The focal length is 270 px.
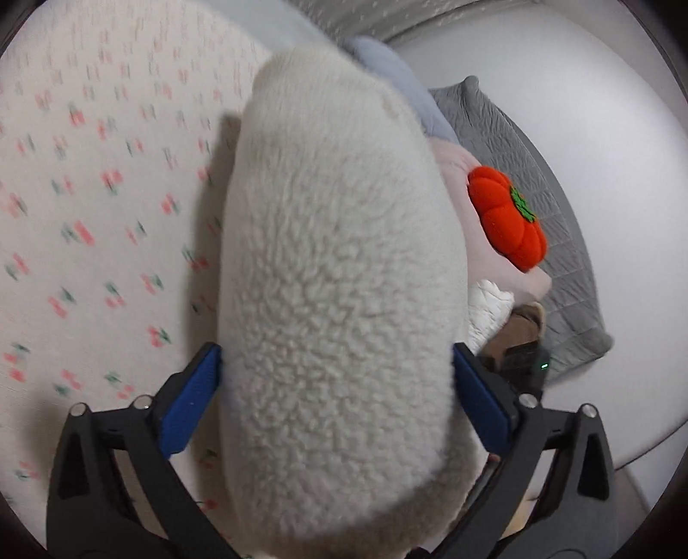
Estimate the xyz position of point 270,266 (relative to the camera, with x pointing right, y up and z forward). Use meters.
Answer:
(-0.023, 0.004, 0.096)

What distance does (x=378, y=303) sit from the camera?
88mm

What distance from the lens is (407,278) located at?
3.74 inches

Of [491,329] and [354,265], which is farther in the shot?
[491,329]

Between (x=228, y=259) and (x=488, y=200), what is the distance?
0.764 m

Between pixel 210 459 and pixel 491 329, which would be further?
pixel 491 329

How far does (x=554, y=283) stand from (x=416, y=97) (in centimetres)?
94.1

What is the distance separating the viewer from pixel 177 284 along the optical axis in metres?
0.132

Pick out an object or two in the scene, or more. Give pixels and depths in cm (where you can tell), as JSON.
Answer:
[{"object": "white fleece garment", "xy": [340, 275], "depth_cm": 9.0}, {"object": "pale blue folded cloth", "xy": [404, 86], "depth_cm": 83.1}, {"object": "pink pillow", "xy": [460, 172], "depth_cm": 70.5}, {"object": "grey quilted pillow", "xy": [559, 224]}, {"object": "cherry-print sheet", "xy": [95, 181]}, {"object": "orange pumpkin cushion", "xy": [505, 224], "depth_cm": 60.9}]

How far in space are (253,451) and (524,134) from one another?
5.800 ft

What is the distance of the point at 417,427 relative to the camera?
76mm

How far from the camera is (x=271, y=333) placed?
0.291ft

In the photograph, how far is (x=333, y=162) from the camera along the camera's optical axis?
107 mm

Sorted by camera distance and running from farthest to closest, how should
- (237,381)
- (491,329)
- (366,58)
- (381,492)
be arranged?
(366,58) → (491,329) → (237,381) → (381,492)

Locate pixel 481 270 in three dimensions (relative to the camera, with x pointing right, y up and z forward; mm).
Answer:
(369, 18, 586)

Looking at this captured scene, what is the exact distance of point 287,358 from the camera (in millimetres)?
84

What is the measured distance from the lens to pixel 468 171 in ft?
2.416

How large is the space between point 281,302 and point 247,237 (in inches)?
1.37
